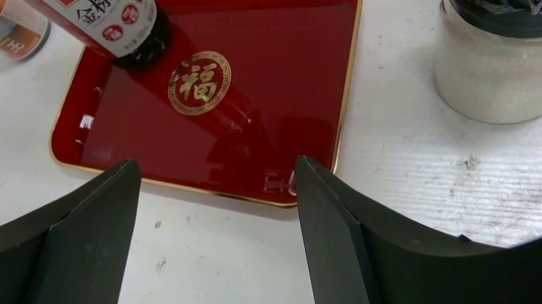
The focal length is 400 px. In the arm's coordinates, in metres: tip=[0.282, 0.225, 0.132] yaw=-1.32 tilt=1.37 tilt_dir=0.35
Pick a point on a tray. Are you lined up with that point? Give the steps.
Tray: pixel (244, 95)
Spot straight below the gripper: (301, 223)
Offset right in the image ≈ -0.031 m
Offset up in the image ≈ 0.093 m
Image right, in the arm's axes = (cos(yaw), sin(yaw)) = (cos(-1.32), sin(-1.32)) = (0.248, -0.969)
Image up, in the arm's axes = (-sin(yaw), cos(yaw)) = (0.969, 0.248)
Move = offset right · image right + offset up · image up = -0.031 · (0.248, -0.969) + 0.093 · (0.969, 0.248) = (0.082, 0.053) m
New position = tip + move = (0.282, 0.225) + (0.082, 0.053) = (0.364, 0.278) m
Length of the move = √(0.082² + 0.053²) = 0.098 m
Lined up (within 0.02 m)? 0.098 ≥ 0.02, so no
